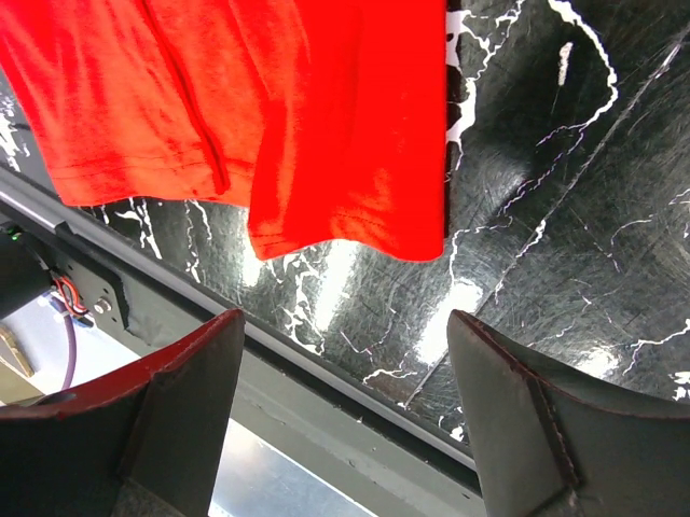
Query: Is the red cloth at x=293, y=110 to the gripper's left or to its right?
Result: Left!
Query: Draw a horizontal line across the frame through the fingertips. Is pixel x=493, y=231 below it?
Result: No.
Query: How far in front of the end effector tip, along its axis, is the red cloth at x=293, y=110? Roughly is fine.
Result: About 6 centimetres, forward only.
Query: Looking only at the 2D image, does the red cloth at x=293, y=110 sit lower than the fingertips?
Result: No.
